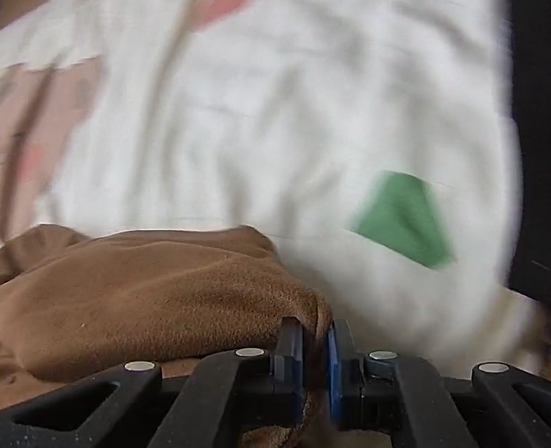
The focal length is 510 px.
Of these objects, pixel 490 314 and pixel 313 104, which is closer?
pixel 490 314

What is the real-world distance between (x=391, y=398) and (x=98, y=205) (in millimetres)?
307

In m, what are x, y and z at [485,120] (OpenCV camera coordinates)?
(0.108, -0.053, 0.244)

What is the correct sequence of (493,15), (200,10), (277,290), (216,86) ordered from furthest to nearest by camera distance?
(200,10), (216,86), (493,15), (277,290)

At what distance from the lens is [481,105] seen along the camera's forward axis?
24.8cm

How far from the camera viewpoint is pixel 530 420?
0.068 m

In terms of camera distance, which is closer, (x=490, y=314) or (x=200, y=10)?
(x=490, y=314)

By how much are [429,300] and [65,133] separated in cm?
32.8

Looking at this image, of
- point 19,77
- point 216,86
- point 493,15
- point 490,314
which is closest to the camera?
point 490,314

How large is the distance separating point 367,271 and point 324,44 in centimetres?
15.5

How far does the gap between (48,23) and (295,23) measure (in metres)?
0.332

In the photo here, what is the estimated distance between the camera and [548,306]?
7.52 inches

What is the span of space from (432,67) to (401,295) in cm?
13.1

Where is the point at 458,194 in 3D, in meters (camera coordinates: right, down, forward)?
(0.089, -0.014, 0.239)

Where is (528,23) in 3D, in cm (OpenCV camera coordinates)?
(9.2, -7.4, 16.1)

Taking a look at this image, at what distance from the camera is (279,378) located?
99 millimetres

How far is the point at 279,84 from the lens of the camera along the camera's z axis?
31.9cm

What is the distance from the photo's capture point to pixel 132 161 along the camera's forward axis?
35.3 cm

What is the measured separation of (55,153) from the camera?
0.403 m

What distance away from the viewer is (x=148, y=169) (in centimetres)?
34.3

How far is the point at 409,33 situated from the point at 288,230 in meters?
0.139

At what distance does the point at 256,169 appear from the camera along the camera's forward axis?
0.302 meters

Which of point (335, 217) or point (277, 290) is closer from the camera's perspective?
point (277, 290)
